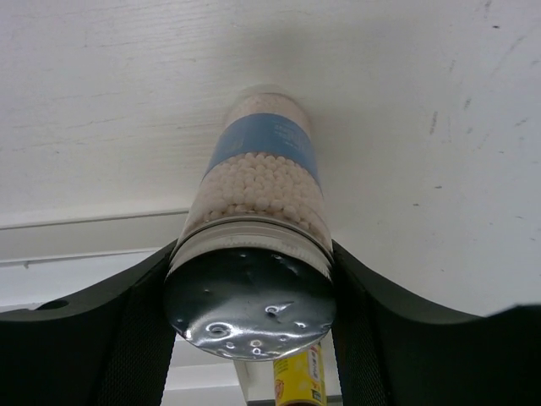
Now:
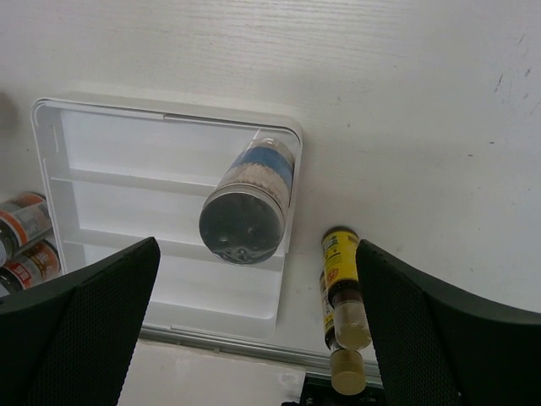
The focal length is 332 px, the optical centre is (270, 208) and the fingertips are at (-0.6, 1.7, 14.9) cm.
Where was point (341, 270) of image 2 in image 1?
[287, 386]
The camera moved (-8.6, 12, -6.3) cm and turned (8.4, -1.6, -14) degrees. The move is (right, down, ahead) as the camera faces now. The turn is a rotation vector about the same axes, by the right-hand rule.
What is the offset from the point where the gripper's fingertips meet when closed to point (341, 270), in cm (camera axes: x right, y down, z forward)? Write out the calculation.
Match in image 1: (287, 386)
Lens distortion: small
Corrected for the turn = (287, 386) rotated by (-8.4, 1.6, 14) degrees = (244, 454)
Parallax in y = 454 − 270 = 184 px
Pixels from centre = 454 − 208 = 246 px
Depth = (focal length × move down − pixels from centre × move ahead) / parallax = (332 × 12 − 246 × (-6.3)) / 184 = (3984 − (-1549.8)) / 184 = 5533.8 / 184 = 30.1 cm
Right of the camera = (x − centre x) × depth / focal length = (341 − 270) × 30.1 / 332 = 6.4 cm
Down from the camera = (y − centre y) × depth / focal length = (270 − 208) × 30.1 / 332 = 5.6 cm
Offset = (right, down, depth) − fingertips = (6.4, 5.6, 30.1) − (-0.6, 1.7, 14.9) = (7.0, 3.9, 15.2) cm
Would closing now pinch that exact spot? no
